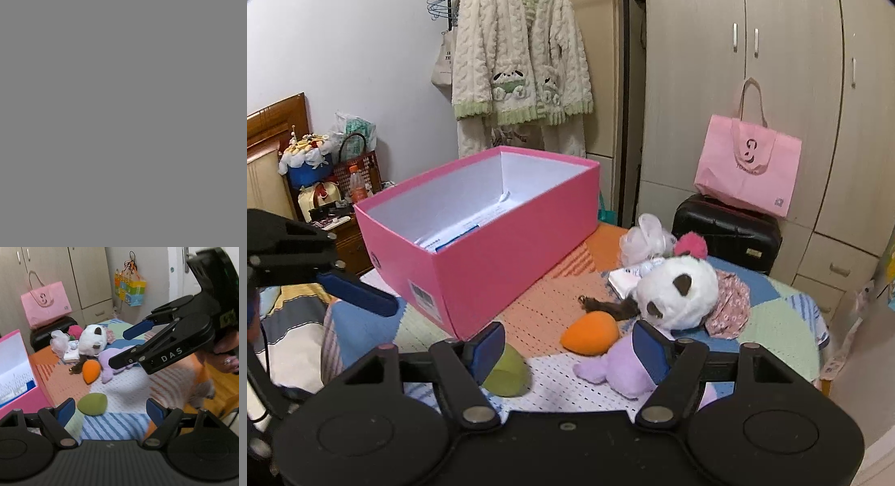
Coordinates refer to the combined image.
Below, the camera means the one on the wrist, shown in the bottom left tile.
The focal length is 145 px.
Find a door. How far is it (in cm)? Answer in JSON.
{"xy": [192, 283], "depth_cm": 78.1}
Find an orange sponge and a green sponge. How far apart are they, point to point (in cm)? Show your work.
Orange sponge: pixel (90, 371), depth ≈ 29.7 cm
Green sponge: pixel (92, 404), depth ≈ 23.6 cm
Gap across the image ≈ 5.5 cm
Depth gap = 29.7 - 23.6 = 6.1 cm
Distance = sqrt(gap across the image^2 + depth gap^2) = sqrt(5.5^2 + 6.1^2) = 8.2 cm
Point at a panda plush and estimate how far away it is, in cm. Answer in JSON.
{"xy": [93, 342], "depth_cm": 33.2}
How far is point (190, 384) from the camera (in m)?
0.274
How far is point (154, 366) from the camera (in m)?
0.131
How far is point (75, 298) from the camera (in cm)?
106.3
